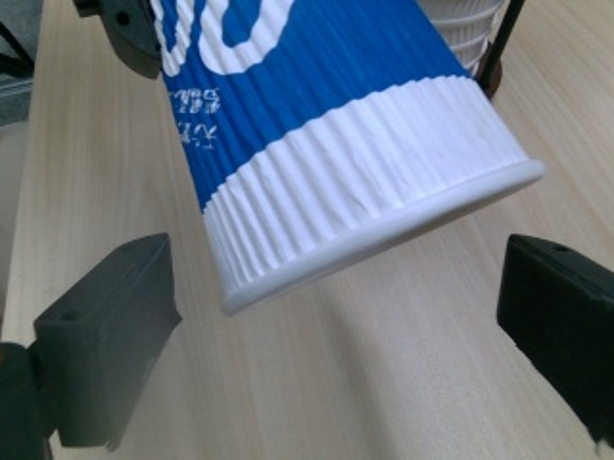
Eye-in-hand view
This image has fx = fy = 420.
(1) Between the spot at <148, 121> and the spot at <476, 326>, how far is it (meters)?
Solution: 0.212 meters.
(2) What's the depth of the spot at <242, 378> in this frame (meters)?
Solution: 0.175 meters.
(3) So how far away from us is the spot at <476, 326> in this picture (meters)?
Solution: 0.183 meters.
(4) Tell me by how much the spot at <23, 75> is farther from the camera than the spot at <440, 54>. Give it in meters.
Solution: 1.128 meters.
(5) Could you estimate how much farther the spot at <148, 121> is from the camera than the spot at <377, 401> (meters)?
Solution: 0.080 meters.
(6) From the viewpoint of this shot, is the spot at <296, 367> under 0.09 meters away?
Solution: No.
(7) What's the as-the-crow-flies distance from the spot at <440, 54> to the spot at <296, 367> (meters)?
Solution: 0.136 meters.
